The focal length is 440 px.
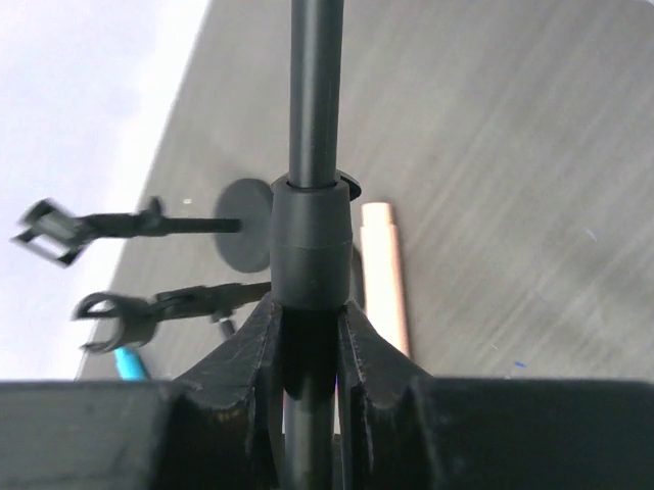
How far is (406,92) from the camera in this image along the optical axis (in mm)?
400

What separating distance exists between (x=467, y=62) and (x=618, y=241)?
0.595ft

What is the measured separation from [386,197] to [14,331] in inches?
26.70

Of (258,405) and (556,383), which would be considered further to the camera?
(258,405)

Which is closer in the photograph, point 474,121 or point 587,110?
point 587,110

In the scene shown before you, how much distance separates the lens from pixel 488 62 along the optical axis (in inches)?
13.97

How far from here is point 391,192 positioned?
0.41m

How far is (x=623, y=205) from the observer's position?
30.3 cm

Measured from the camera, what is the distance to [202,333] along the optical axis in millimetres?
598

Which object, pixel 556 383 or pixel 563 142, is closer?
pixel 556 383

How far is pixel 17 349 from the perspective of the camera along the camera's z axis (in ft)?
2.46

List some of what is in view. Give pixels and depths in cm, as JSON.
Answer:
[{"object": "mic stand", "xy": [315, 92], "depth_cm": 10.1}]

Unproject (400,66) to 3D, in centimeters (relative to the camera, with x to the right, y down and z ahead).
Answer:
(6.6, -16.2, 40.3)

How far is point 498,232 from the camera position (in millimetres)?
355

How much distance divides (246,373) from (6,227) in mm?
683

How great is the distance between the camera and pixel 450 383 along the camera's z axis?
0.109ft

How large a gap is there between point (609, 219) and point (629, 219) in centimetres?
1.2

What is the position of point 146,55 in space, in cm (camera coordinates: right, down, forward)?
(-24.3, -25.5, 59.1)
